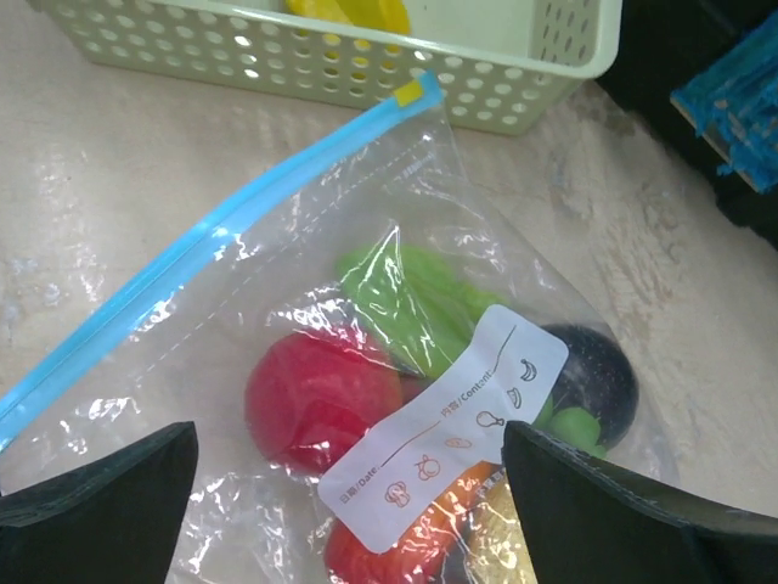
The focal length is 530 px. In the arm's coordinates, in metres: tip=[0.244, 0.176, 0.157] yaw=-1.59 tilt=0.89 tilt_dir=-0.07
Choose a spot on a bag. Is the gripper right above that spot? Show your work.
Bag: pixel (354, 489)
Going straight down, the gripper lands at: (337, 413)
Offset right in the picture ≈ 0.007 m
Offset up in the picture ≈ -0.030 m
Picture right, in the arm's axes = (cos(yaw), sin(yaw)) = (cos(-1.59), sin(-1.59)) = (-0.019, -1.000)
Picture up, in the arm's axes = (-sin(yaw), cos(yaw)) = (1.000, -0.019)
Move = offset right * picture right + offset up * picture up = 0.007 * (-0.019, -1.000) + (-0.030) * (1.000, -0.019) = (-0.030, -0.006) m
New position = tip + move = (0.244, 0.176) + (-0.030, -0.006) = (0.214, 0.170) m
Length of the move = sqrt((-0.030)^2 + (-0.006)^2) = 0.031 m
Lined up (within 0.02 m)? 0.031 >= 0.02, so no
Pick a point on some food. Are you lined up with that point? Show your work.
Food: pixel (321, 389)
Going straight down, the gripper lands at: (337, 413)
Offset right in the picture ≈ -0.006 m
Offset up in the picture ≈ 0.010 m
Picture right, in the arm's axes = (cos(yaw), sin(yaw)) = (cos(-1.59), sin(-1.59)) = (-0.019, -1.000)
Picture up, in the arm's axes = (-sin(yaw), cos(yaw)) = (1.000, -0.019)
Move = offset right * picture right + offset up * picture up = -0.006 * (-0.019, -1.000) + 0.010 * (1.000, -0.019) = (0.010, 0.006) m
New position = tip + move = (0.244, 0.176) + (0.010, 0.006) = (0.254, 0.182) m
Length of the move = sqrt(0.010^2 + 0.006^2) = 0.012 m
Lined up (within 0.02 m)? 0.012 < 0.02, so yes
